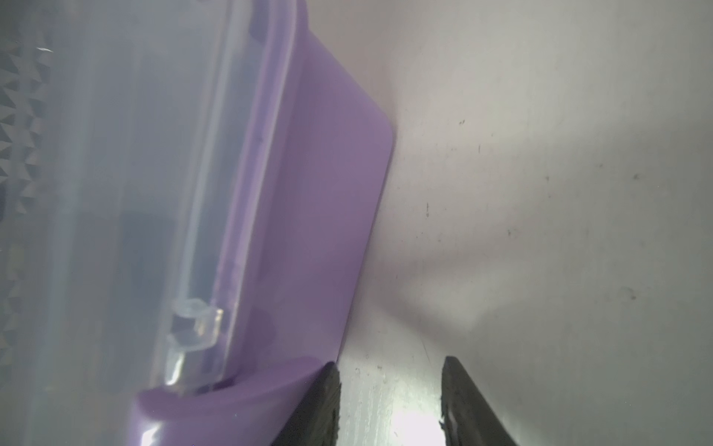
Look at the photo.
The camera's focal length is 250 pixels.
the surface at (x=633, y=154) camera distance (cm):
8.4
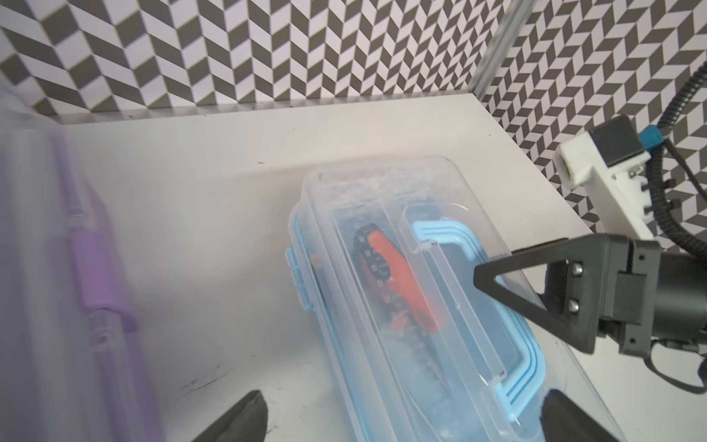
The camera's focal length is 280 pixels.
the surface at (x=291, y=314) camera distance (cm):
27.8
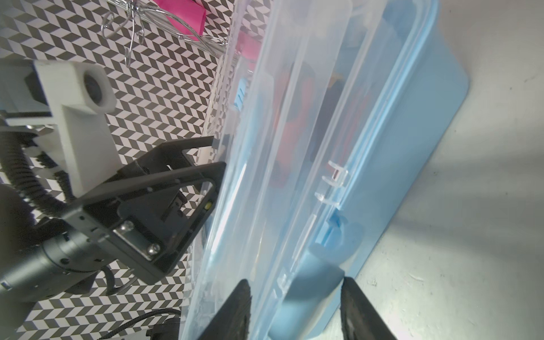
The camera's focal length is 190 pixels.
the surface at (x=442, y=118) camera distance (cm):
11.9
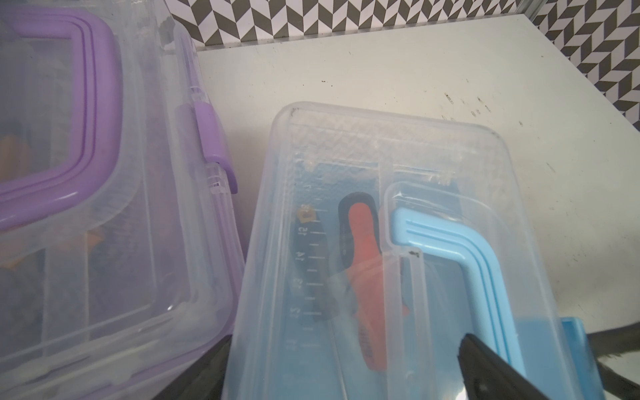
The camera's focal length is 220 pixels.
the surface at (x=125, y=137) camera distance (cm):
11.8
